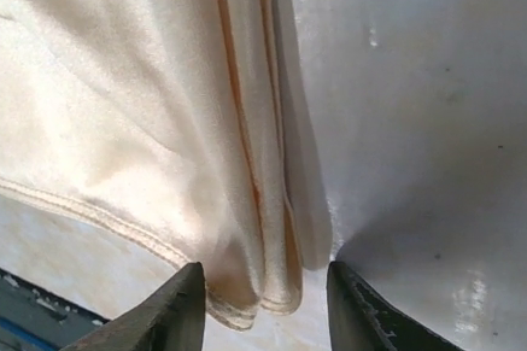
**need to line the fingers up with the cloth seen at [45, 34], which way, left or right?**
left

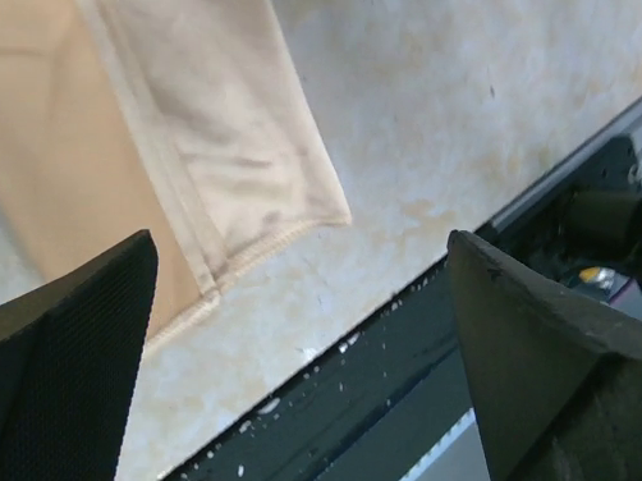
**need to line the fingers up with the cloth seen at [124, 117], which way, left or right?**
left

